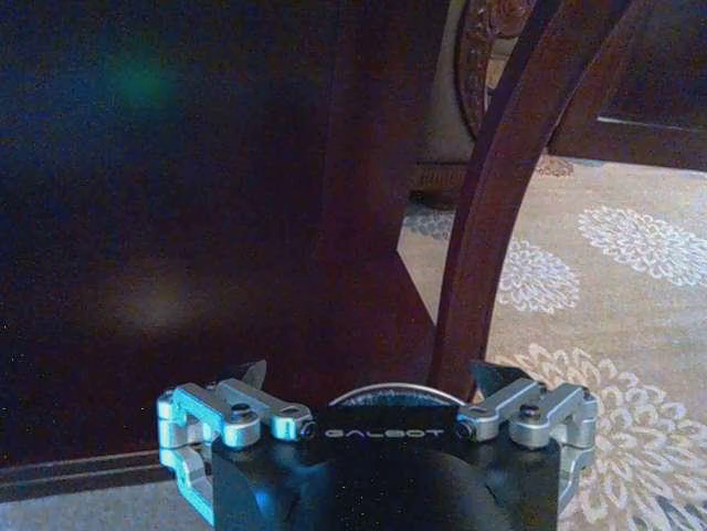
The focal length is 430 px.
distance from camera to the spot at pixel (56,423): 59.7 centimetres
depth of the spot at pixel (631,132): 178.6 centimetres
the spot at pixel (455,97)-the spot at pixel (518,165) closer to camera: the spot at pixel (518,165)
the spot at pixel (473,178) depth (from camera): 49.2 centimetres
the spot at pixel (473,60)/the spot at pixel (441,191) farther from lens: the spot at pixel (441,191)
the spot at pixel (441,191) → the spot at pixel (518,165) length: 83.5 centimetres
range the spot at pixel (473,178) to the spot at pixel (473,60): 68.2 centimetres
